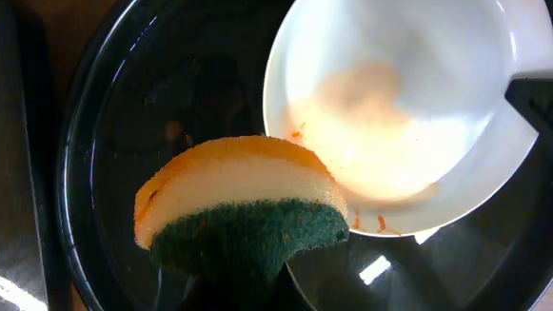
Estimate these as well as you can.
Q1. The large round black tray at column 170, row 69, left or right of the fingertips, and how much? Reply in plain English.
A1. Taken left-right from the claw, the large round black tray at column 170, row 69 is located 48 mm to the left.

